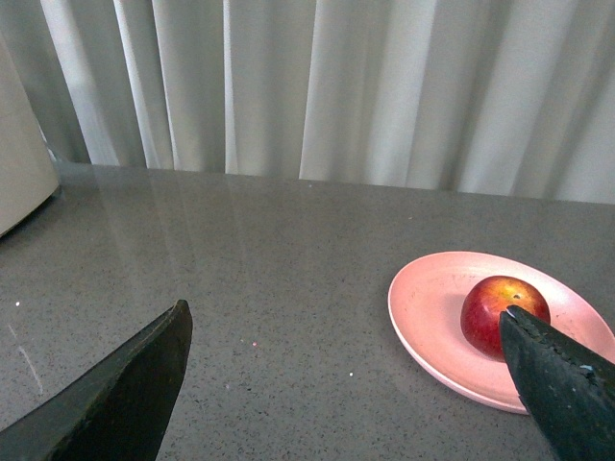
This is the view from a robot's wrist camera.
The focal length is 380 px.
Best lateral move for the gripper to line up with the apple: right.
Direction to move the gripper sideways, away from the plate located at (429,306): left.
